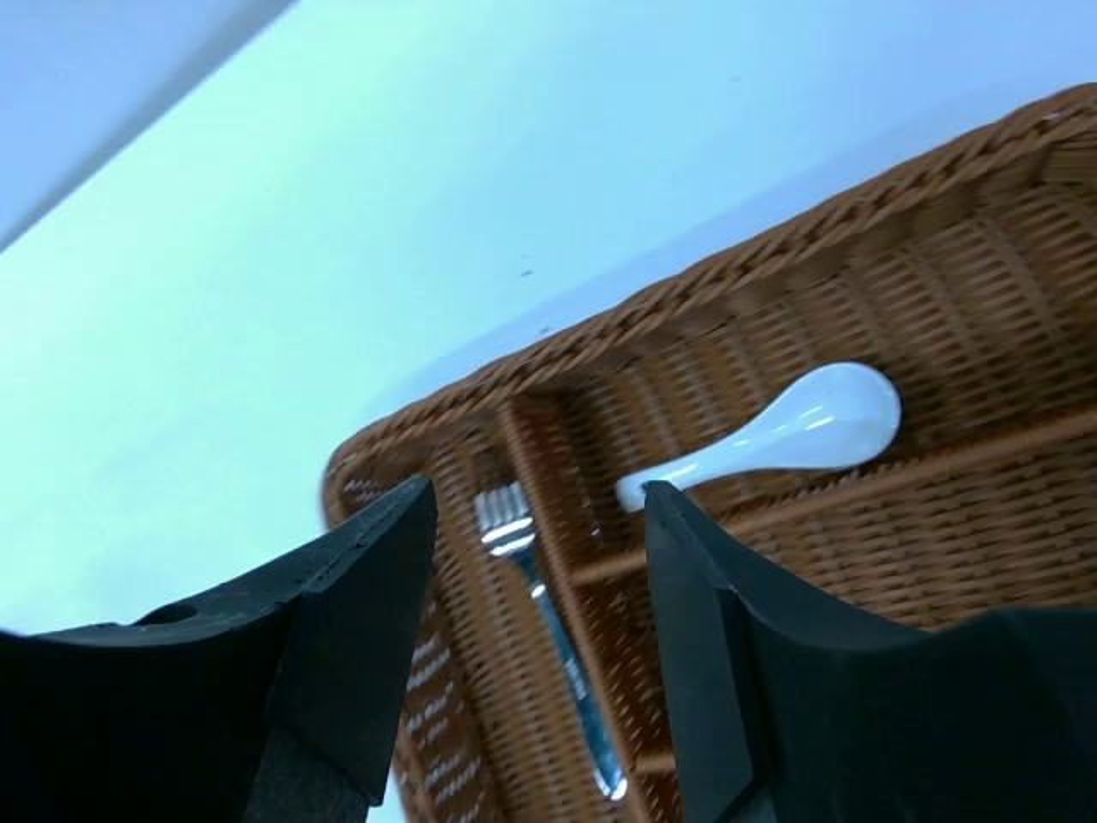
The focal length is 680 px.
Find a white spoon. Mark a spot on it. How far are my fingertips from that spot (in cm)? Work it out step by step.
Where the fingertips would meet: at (536, 493), depth ≈ 14.9 cm
White spoon: at (835, 419), depth ≈ 28.0 cm
Forward = object depth - fingertip depth = 28.0 - 14.9 = 13.1 cm
Right of the fingertips ≈ 11.9 cm
Down from the fingertips ≈ -1.4 cm
Straight-line distance = √(forward² + right² + down²) = √(13.1² + 11.9² + (-1.4)²) = 17.8 cm
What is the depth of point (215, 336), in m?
0.482
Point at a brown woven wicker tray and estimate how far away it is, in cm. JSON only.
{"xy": [947, 273], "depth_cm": 27.9}
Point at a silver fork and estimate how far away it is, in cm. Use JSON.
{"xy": [508, 535], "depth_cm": 34.8}
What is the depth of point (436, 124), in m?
0.400
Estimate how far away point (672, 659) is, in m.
0.112
